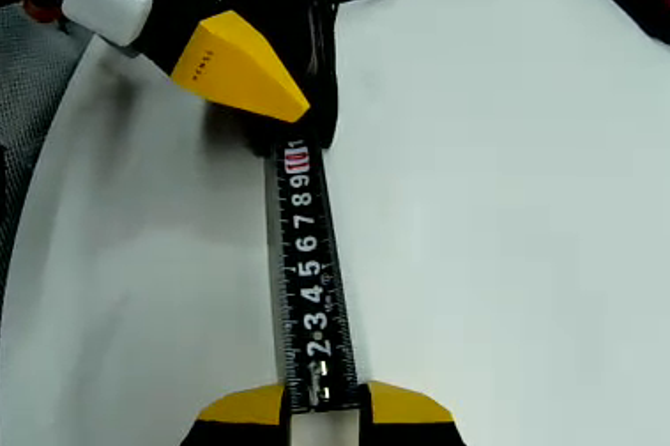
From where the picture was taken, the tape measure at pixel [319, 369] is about 10.6 cm away.
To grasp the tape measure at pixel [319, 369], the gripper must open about 2.3 cm.
